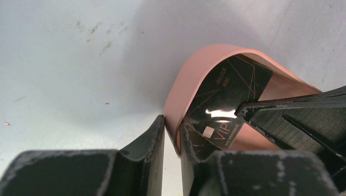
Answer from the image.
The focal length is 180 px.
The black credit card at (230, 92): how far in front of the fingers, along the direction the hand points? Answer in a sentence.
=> To be level with the black credit card at (230, 92), the gripper must still advance 0.9 inches.
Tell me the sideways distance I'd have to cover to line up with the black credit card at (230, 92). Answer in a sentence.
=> The left/right displacement of the black credit card at (230, 92) relative to the tool tip is 2.1 inches to the right.
